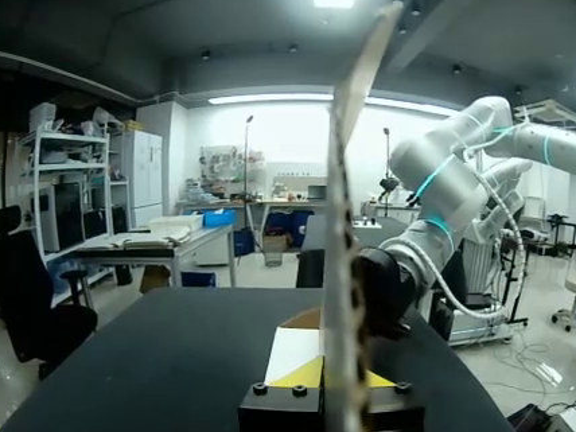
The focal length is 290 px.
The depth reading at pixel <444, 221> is 1.4 feet.
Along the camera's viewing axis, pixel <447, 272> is 3.6 feet out.
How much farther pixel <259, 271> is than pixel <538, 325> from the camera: 6.1 feet.
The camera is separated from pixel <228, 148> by 15.8 feet.
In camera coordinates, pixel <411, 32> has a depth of 9.0 feet.
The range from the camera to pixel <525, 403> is 2.7 feet.
